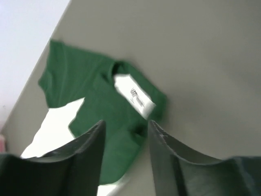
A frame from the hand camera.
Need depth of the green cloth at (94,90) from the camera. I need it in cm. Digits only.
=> 38.5
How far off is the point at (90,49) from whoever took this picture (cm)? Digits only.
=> 43.0
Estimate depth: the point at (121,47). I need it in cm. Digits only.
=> 35.9
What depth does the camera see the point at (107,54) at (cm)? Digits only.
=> 38.4
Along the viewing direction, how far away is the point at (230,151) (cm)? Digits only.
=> 21.2
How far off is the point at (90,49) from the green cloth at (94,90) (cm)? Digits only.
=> 12.4
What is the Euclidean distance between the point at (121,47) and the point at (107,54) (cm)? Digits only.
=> 4.4
